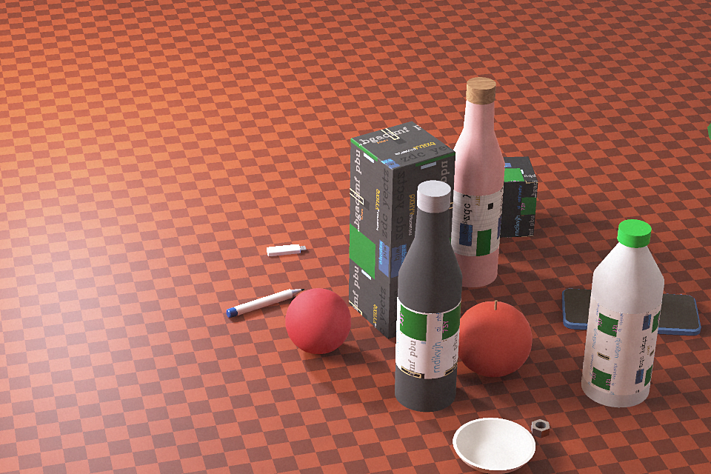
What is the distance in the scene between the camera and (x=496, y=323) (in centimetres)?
147.8

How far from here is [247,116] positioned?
6.562ft

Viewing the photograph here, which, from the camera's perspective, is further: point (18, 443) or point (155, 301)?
point (155, 301)

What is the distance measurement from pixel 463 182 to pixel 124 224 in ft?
1.371

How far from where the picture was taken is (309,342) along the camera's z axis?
1512 millimetres

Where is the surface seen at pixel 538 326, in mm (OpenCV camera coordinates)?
(192, 94, 1594)

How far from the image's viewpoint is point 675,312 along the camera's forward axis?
160.3cm

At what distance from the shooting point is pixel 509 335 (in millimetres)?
1475

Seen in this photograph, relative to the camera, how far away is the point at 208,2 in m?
2.328

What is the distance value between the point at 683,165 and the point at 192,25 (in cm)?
77.4

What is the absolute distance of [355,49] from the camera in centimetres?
218.5

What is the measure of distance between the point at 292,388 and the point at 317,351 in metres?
0.049

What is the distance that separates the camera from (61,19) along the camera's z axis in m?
2.266

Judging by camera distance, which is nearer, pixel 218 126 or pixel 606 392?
pixel 606 392

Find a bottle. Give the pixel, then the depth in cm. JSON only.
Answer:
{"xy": [623, 321], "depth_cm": 142.4}

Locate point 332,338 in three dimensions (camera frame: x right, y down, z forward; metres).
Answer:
(-0.022, 0.101, 1.512)

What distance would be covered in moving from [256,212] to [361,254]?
257 millimetres

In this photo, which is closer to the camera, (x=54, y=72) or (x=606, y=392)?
(x=606, y=392)
